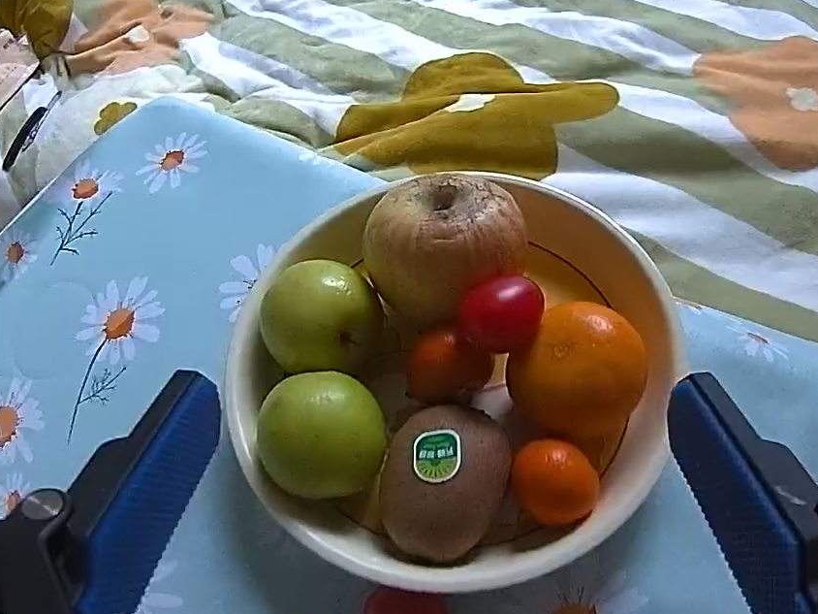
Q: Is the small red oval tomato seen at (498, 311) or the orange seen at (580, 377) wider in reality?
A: orange
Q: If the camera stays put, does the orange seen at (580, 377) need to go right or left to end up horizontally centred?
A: left
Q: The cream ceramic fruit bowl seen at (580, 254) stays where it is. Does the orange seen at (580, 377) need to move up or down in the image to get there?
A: up
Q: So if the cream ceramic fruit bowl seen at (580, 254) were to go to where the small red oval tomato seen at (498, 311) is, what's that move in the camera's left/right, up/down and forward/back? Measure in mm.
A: 47 left, 18 down and 65 back
